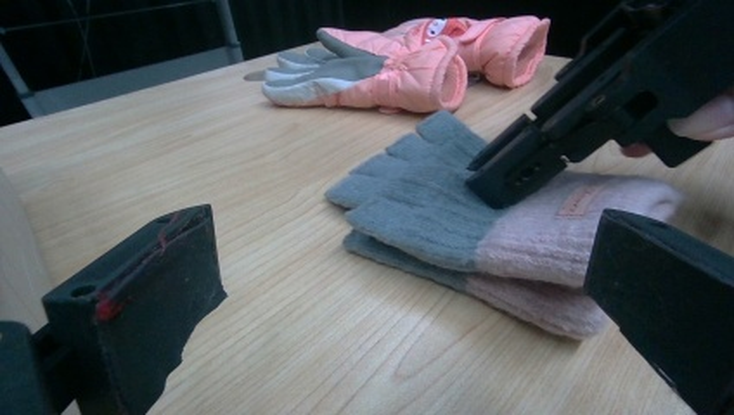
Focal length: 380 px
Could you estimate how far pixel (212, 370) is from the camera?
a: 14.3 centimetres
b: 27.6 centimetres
a
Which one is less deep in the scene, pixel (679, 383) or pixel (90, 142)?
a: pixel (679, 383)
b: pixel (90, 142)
a
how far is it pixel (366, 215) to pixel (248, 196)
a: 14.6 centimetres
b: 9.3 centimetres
b
